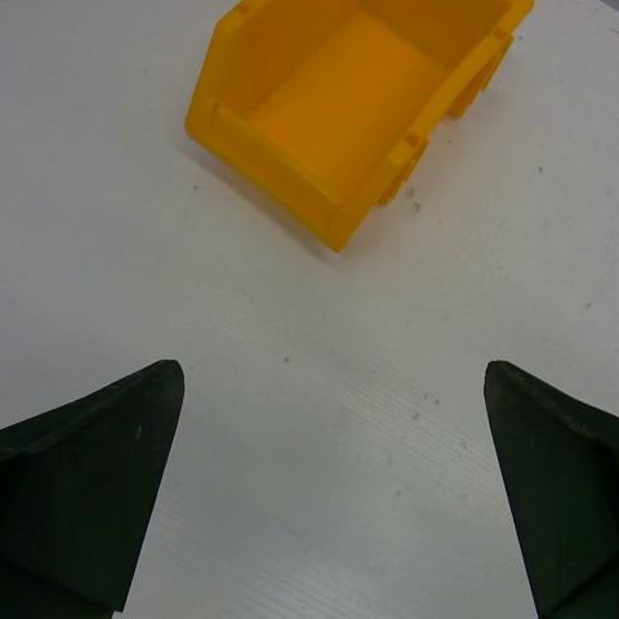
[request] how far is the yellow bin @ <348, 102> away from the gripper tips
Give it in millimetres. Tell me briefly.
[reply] The yellow bin @ <348, 102> is located 259 mm from the end effector's fingertips.
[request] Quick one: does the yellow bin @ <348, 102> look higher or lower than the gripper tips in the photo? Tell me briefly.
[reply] The yellow bin @ <348, 102> is higher in the photo.
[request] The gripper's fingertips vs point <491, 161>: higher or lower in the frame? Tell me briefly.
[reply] In the frame, the gripper's fingertips appear lower than point <491, 161>.
